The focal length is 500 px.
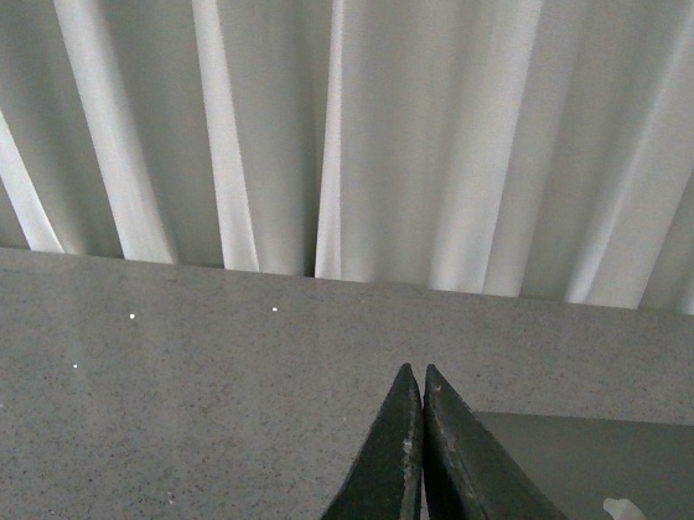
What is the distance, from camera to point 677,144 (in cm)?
51.6

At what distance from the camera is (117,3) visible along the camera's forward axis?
0.528 m

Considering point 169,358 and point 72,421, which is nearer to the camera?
point 72,421

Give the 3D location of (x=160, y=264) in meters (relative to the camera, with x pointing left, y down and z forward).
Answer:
(0.260, 0.007, 0.699)

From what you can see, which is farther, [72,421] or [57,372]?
[57,372]

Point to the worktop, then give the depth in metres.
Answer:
[155, 383], 0.495 metres

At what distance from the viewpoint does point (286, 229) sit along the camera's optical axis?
0.643 metres

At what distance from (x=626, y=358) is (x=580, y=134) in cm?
25.9

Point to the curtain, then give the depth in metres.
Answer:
(378, 123), 0.556 metres

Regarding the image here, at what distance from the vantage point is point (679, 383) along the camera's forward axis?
511 mm

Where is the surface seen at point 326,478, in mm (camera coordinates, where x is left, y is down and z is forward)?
(17, 180, 401)

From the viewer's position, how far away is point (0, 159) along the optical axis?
639mm

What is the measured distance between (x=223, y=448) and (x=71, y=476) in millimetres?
120

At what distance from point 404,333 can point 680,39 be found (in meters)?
0.405

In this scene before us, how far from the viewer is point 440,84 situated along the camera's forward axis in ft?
1.807

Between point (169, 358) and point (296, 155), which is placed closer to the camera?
point (169, 358)

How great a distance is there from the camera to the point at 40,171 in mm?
647

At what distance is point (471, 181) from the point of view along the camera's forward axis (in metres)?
0.572

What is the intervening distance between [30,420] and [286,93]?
412 millimetres
